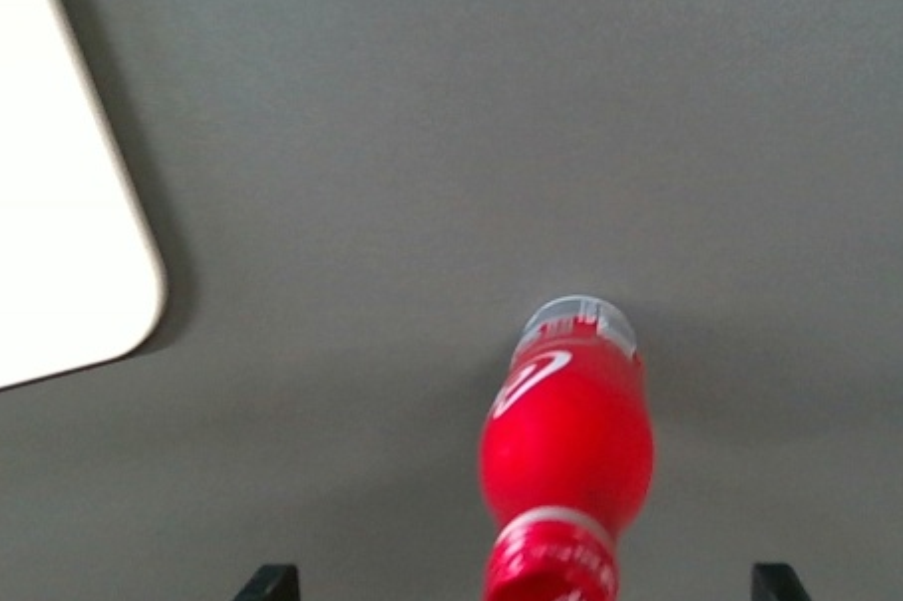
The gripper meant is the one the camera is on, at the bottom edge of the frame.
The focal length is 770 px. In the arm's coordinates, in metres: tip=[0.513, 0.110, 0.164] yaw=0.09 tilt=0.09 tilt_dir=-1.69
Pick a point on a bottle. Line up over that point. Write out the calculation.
Bottle: pixel (567, 442)
Spot straight below the gripper: (517, 579)
Error right in the picture ≈ 0.010 m
Error up in the picture ≈ 0.012 m
Picture right, in the arm's axes = (cos(yaw), sin(yaw)) = (cos(0.09), sin(0.09)) = (0.996, 0.090)
Picture up, in the arm's axes = (-sin(yaw), cos(yaw)) = (-0.090, 0.996)
Move = error right × picture right + error up × picture up = 0.010 × (0.996, 0.090) + 0.012 × (-0.090, 0.996) = (0.009, 0.013) m
Target = tip + move = (0.513, 0.110) + (0.009, 0.013) = (0.522, 0.123) m
Distance to move = √(0.009² + 0.013²) = 0.016 m
Already lined up (within 0.02 m)? 0.016 < 0.02, so yes
